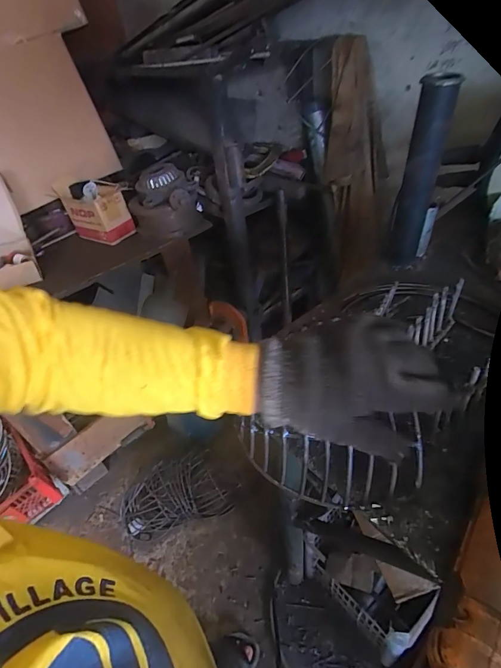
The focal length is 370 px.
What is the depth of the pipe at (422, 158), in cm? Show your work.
Edge pixels: (444, 73), (393, 264)
Physical span ≈ 32.3 cm
Span in pixels = √((444 − 393)² + (264 − 73)²) = 198 px
Distance from the camera = focal length × physical span / span in pixels = 370 × 32.3 / 198 = 60.4 cm
